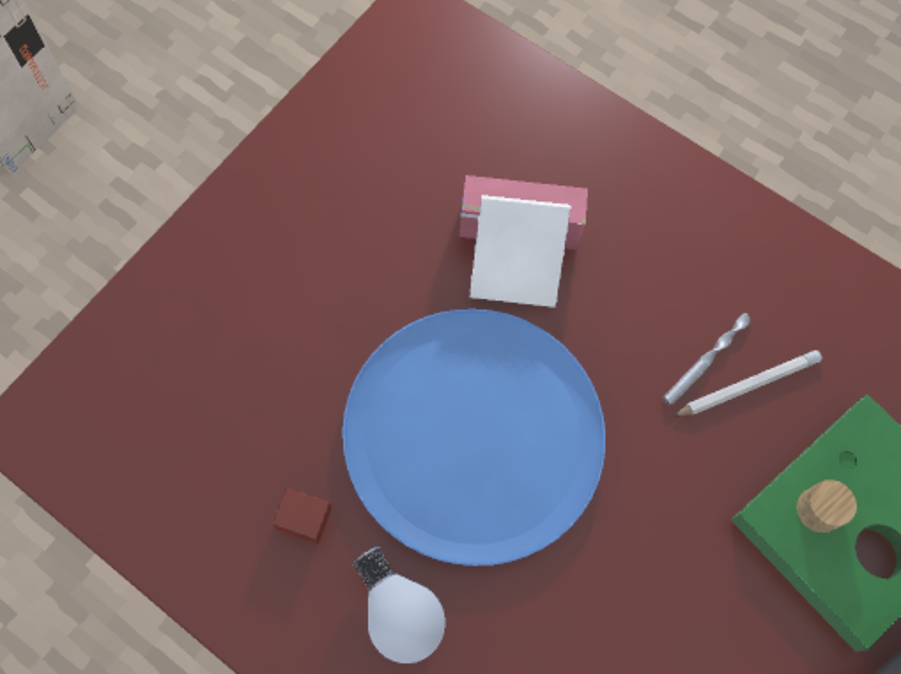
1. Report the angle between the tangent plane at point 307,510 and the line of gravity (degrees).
~90 deg
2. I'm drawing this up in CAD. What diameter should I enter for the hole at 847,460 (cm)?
~1.5 centimeters
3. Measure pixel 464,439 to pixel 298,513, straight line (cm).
~15.3 centimeters
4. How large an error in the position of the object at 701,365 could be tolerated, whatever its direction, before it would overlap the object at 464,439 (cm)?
~5.8 centimeters
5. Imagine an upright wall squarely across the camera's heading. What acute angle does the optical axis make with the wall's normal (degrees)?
~70 deg
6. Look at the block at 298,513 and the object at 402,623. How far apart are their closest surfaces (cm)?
~3.5 centimeters
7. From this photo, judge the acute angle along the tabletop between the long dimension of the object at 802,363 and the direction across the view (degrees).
~23 deg
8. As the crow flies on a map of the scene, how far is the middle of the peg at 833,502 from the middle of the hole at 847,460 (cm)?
~5.0 centimeters
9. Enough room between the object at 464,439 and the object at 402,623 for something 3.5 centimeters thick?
no
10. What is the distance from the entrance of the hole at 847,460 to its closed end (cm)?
~0.3 centimeters
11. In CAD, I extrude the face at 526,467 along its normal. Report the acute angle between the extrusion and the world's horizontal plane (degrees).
~90 deg
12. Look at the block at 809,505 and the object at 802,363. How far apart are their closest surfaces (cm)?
~4.5 centimeters
